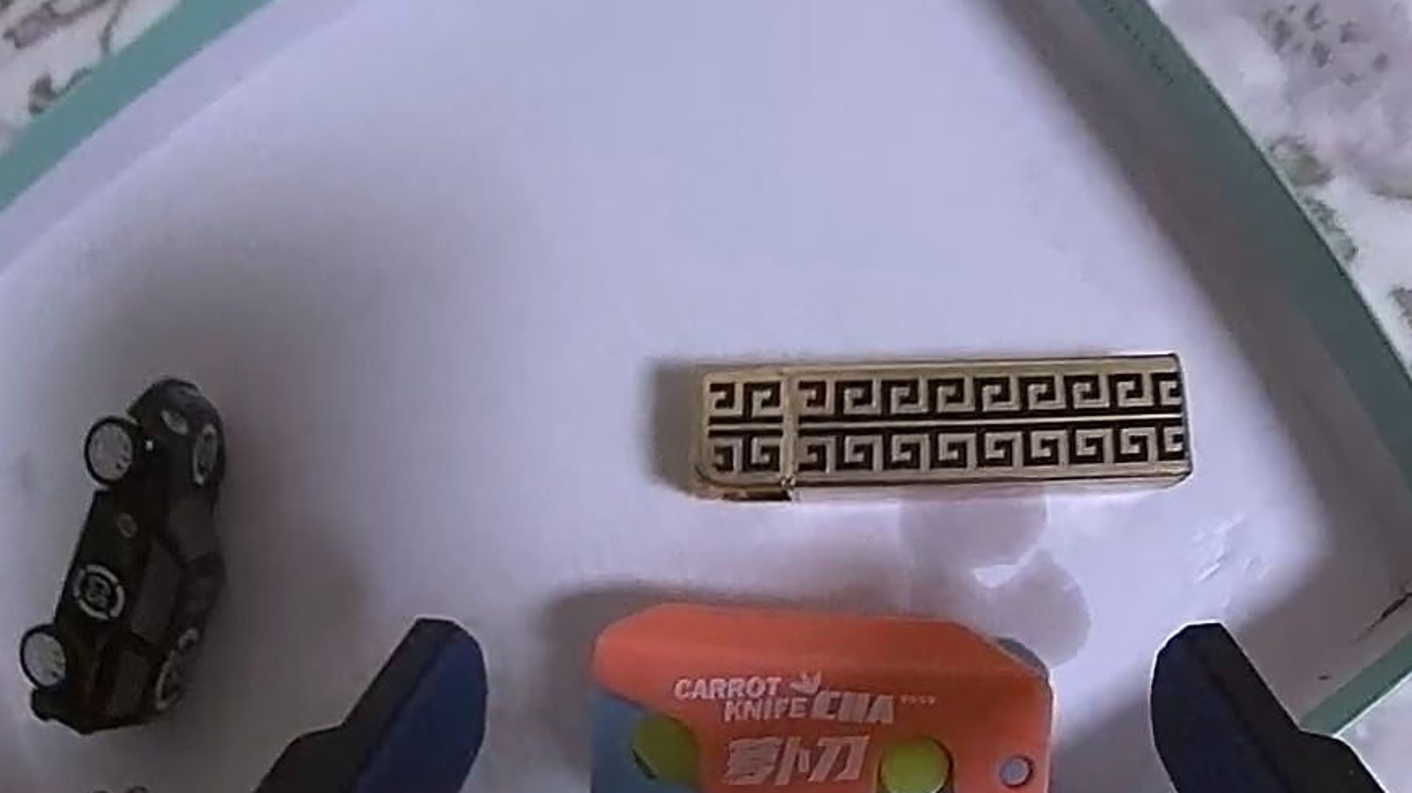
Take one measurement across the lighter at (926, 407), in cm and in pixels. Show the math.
Physical size ≈ 2.1 cm
Edge pixels: (925, 356), (928, 491)
Size in the image = √((928 - 925)² + (491 - 356)²) = 135 px
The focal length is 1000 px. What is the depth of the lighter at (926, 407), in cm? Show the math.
Distance = focal length · physical size / size in the image = 1000 · 2.1 / 135 = 15.6 cm
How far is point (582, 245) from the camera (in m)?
0.186
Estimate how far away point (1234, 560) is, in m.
0.160
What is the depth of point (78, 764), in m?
0.166
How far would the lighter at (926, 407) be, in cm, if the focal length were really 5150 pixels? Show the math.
Distance = focal length · physical size / size in the image = 5150 · 2.1 / 135 = 80.1 cm
